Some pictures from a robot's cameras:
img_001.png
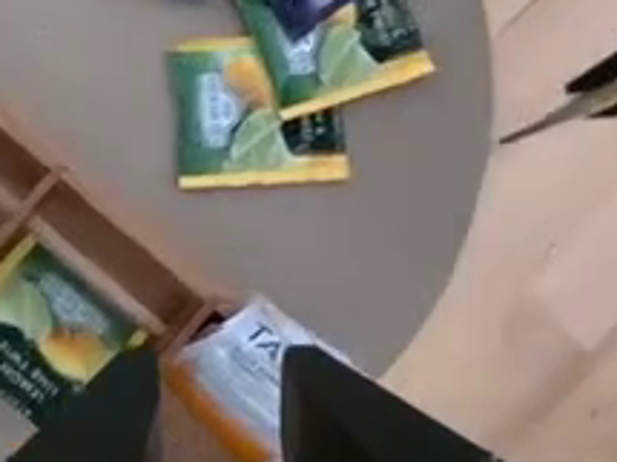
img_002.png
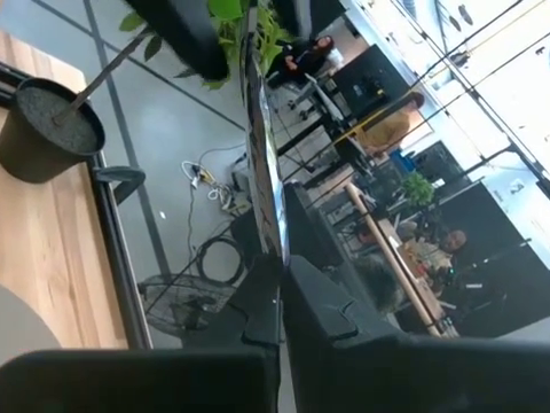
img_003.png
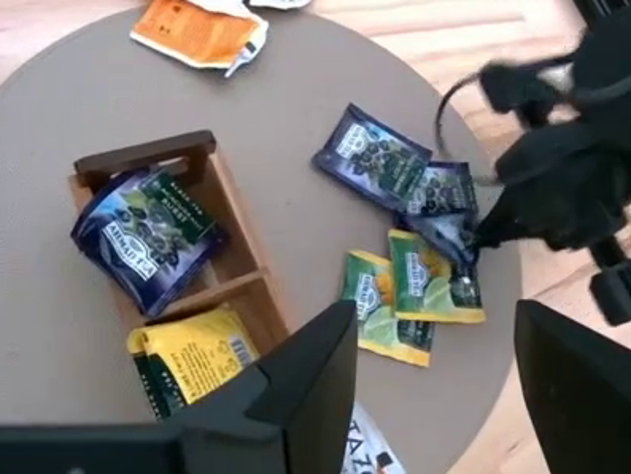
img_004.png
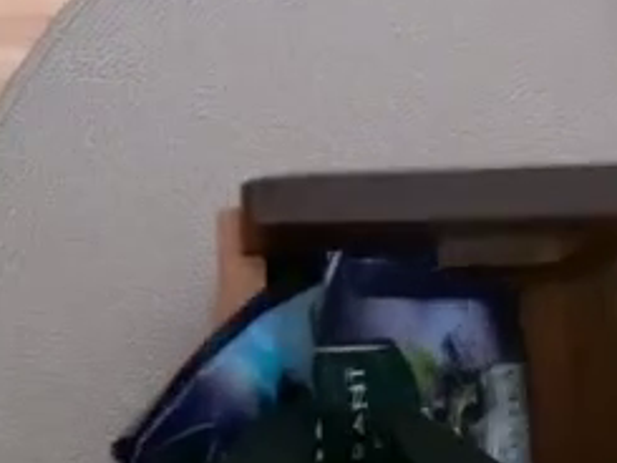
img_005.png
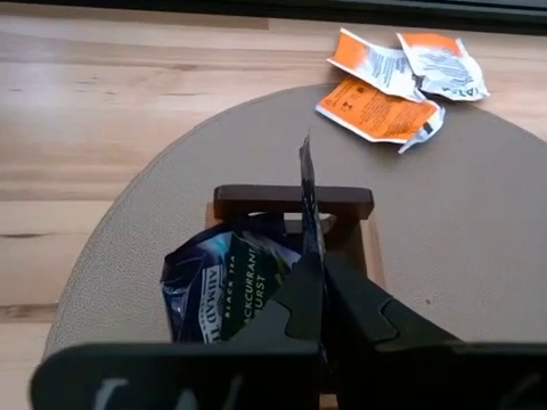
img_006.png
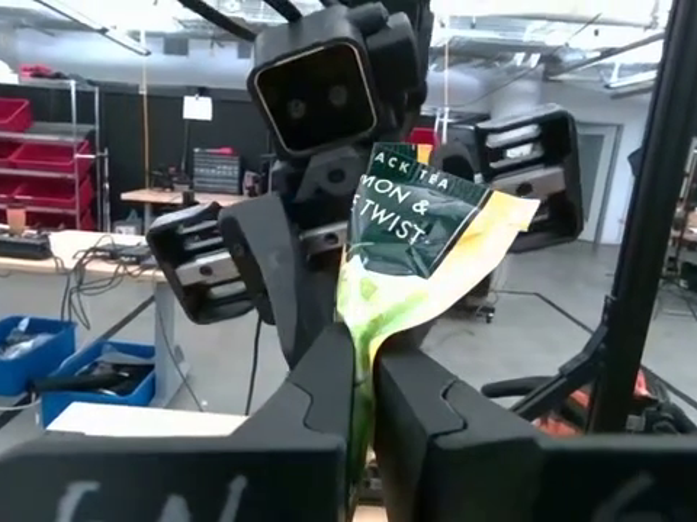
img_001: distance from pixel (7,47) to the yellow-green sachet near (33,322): 0.126 m
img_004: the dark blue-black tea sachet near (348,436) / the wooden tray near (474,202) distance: 0.033 m
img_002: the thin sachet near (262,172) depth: 0.107 m
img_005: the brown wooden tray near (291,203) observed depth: 0.156 m
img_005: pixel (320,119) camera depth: 0.263 m
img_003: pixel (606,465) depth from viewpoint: 0.065 m
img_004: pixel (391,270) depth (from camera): 0.117 m
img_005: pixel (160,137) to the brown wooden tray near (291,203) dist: 0.128 m
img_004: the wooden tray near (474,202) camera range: 0.104 m
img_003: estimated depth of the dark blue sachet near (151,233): 0.272 m
